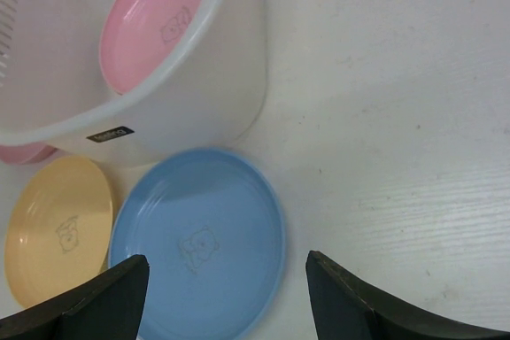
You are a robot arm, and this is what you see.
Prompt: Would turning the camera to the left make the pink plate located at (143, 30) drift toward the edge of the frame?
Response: No

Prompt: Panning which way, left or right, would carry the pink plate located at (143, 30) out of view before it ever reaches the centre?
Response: Right

